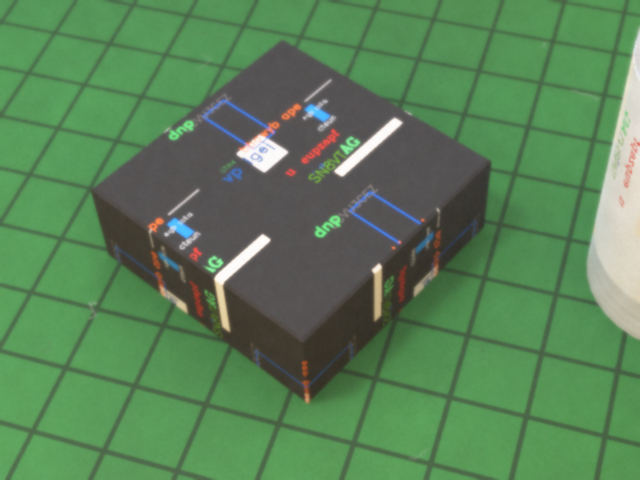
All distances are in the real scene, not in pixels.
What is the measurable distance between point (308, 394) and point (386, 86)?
119 millimetres

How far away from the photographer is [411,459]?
1.003ft

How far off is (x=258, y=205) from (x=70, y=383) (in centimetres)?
6.9

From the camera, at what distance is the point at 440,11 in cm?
41.0

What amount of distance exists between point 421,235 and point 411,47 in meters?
0.103

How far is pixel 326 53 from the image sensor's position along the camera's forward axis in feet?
1.308

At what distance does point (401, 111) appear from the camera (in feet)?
1.115

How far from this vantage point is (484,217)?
13.64 inches

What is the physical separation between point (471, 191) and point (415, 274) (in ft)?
0.088

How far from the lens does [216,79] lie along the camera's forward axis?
0.393 m

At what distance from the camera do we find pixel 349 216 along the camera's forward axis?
31.7cm

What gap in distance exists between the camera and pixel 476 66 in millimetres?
393

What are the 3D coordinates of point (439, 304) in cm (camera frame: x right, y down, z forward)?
(3.3, 1.8, 33.5)

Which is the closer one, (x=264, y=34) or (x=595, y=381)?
(x=595, y=381)

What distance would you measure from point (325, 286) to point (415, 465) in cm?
5.0

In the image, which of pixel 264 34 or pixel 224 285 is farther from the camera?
pixel 264 34

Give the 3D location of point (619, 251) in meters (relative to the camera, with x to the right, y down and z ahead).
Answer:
(0.076, 0.003, 0.311)

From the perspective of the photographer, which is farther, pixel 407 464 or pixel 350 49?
pixel 350 49

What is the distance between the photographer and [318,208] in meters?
0.319

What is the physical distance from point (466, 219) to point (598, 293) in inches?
1.61

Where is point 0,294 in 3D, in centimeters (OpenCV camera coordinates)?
(-9.0, 1.5, 34.2)
